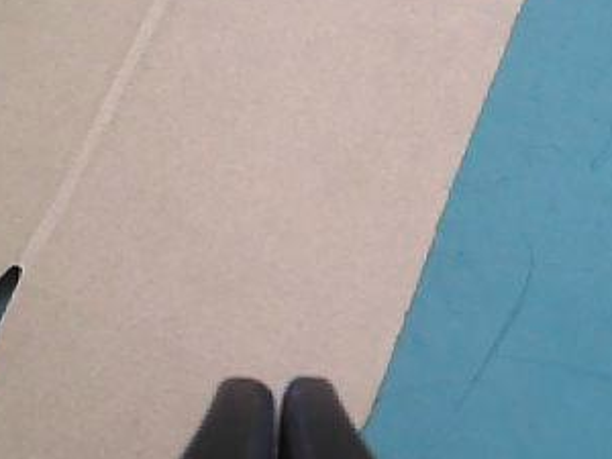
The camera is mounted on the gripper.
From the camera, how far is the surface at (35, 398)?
260 millimetres, roughly.
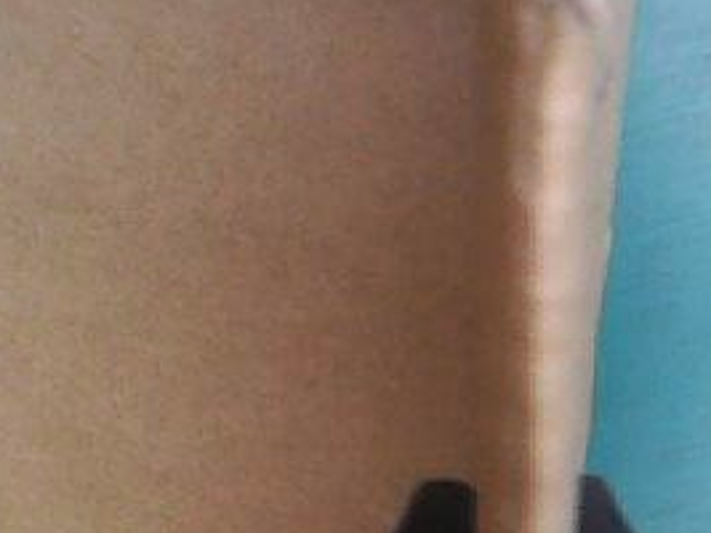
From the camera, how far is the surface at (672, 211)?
218 millimetres, roughly.
